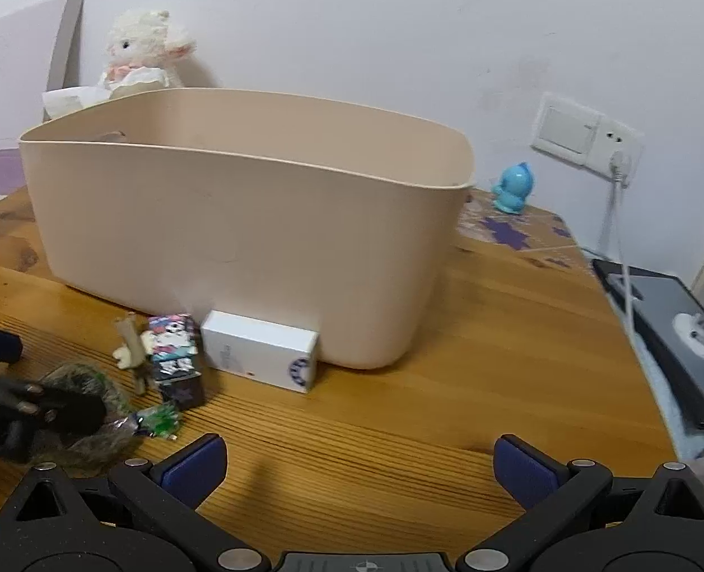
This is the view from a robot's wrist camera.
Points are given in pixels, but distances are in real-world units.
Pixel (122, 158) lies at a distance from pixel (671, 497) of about 9.5 in.
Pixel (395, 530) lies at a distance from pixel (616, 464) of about 5.9 in.
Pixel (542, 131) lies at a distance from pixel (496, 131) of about 2.7 in.
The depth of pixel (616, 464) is 7.9 in.
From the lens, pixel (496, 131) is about 21.7 in away.
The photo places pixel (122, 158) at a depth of 6.9 in.
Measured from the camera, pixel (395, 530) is 6.3 in away.
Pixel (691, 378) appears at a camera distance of 14.1 in.
